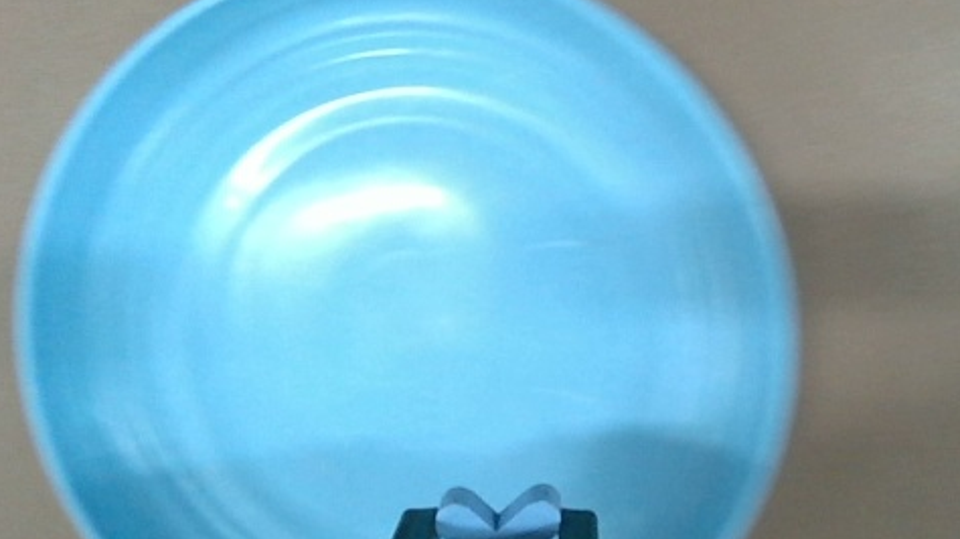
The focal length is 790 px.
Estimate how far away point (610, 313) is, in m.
0.22
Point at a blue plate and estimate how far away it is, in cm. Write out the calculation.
Position in the image: (397, 229)
Opposite edges: (19, 314), (787, 258)
Span in pixels = √((787 - 19)² + (314 - 258)²) = 770 px
True span ≈ 19.6 cm
Distance from the camera = focal length · true span / span in pixels = 790 · 19.6 / 770 = 20.1 cm
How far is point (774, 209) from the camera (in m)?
0.22
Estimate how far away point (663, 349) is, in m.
0.21
